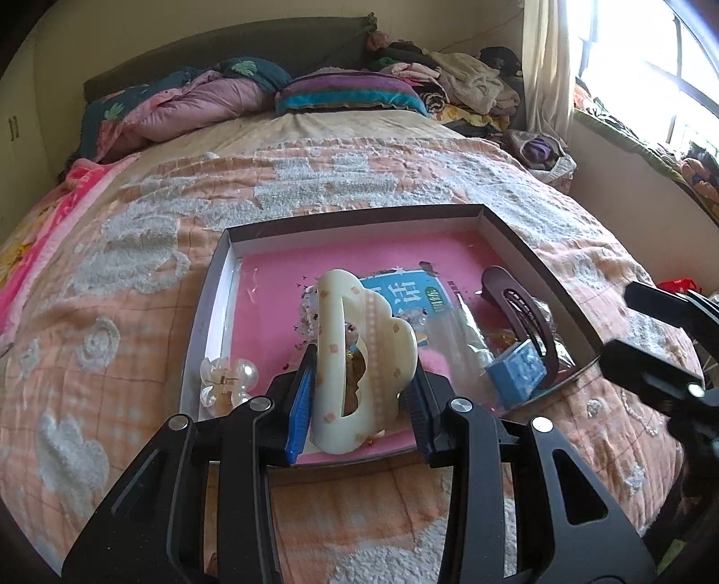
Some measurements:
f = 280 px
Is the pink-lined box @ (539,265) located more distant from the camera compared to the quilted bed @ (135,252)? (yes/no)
No
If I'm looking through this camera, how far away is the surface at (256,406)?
Looks like 7.4 cm.
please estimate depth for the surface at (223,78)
I'd say 82.2 cm.
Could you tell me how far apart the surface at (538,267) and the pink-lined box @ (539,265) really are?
My estimate is 0.2 cm.
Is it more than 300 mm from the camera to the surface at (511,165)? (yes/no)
Yes
